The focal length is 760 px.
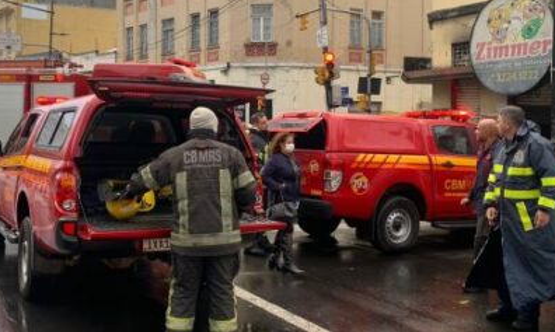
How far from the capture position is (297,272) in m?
8.21

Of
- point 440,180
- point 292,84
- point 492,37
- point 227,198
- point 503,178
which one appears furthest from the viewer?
point 292,84

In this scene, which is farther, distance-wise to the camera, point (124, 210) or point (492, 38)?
point (492, 38)

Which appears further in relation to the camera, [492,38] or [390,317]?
[492,38]

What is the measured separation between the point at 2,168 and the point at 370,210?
14.3ft

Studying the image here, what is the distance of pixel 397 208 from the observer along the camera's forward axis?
9.56 m

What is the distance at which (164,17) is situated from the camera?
40.2m

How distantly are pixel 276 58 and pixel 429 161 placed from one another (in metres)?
25.3

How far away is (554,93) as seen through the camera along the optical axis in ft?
46.1

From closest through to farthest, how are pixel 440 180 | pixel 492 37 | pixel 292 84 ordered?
pixel 440 180 → pixel 492 37 → pixel 292 84

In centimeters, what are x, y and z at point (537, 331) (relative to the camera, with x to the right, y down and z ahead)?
(207, 131, 615)

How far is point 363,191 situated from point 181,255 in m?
4.39

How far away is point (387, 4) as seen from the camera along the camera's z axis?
3705cm

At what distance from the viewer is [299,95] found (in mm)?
34486

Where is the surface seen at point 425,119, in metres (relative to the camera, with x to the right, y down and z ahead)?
(1.94, -0.61, 10.05)

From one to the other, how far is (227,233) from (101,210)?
2.10 meters

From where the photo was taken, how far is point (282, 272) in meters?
8.27

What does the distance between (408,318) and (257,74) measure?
28.7m

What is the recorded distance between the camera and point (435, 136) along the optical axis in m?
9.99

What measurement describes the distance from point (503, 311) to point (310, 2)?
99.4 feet

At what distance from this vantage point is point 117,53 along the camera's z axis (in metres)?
45.1

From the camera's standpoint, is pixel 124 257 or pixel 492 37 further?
pixel 492 37

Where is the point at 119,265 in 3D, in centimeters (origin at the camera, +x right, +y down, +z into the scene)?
(-155, 98, 745)
